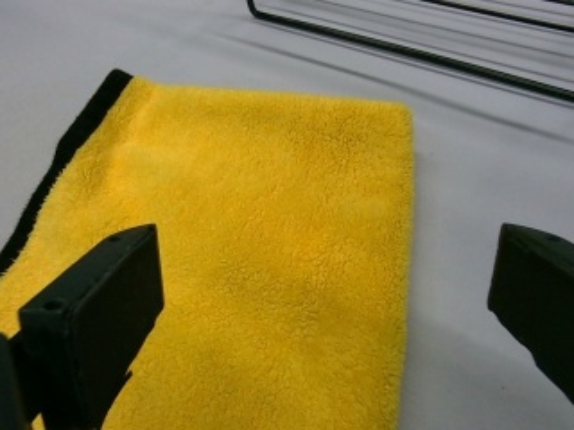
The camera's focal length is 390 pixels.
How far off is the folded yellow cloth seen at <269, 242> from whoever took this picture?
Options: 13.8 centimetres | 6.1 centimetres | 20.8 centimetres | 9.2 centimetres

13.8 centimetres

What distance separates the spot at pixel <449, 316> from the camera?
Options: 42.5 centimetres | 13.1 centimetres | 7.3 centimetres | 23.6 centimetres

13.1 centimetres

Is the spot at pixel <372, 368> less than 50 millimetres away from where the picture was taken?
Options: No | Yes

No

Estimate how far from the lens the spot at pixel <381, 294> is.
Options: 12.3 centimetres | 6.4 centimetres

12.3 centimetres

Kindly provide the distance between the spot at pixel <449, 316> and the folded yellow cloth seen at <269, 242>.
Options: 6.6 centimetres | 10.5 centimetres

6.6 centimetres

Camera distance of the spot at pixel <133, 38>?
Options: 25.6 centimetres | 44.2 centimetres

25.6 centimetres

